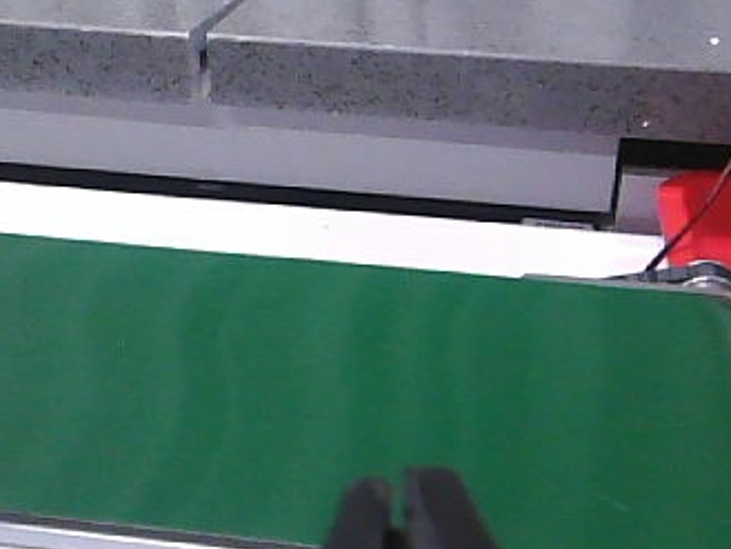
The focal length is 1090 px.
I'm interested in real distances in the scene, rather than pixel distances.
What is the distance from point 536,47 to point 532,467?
0.31m

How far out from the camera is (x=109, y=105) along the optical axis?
59.9 cm

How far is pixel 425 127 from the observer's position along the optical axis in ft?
1.87

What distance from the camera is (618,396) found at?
327 millimetres

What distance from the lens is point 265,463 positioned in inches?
11.67

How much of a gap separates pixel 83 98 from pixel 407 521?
1.753 ft

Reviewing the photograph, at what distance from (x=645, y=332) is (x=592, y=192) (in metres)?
0.23

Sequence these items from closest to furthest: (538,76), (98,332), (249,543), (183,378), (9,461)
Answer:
(249,543), (9,461), (183,378), (98,332), (538,76)

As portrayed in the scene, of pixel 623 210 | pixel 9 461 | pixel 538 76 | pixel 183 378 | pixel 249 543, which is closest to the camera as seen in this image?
pixel 249 543

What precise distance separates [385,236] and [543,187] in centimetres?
8.9

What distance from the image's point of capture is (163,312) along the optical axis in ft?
1.20

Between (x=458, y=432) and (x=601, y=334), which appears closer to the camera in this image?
(x=458, y=432)

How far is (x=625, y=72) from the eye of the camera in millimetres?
533

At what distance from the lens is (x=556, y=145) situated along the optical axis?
567mm

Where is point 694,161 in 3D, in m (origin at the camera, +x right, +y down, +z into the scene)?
(0.170, -0.058, 0.561)

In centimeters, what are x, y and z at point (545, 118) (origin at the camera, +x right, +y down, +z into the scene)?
(9.1, -7.9, 55.2)

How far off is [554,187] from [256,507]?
1.141 ft

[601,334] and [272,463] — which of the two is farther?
[601,334]

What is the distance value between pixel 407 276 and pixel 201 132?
249mm

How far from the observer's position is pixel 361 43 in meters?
0.56

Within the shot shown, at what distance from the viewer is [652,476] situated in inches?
11.58

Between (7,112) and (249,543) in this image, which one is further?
(7,112)

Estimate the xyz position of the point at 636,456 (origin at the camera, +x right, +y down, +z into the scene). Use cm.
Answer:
(7.5, 5.0, 30.2)
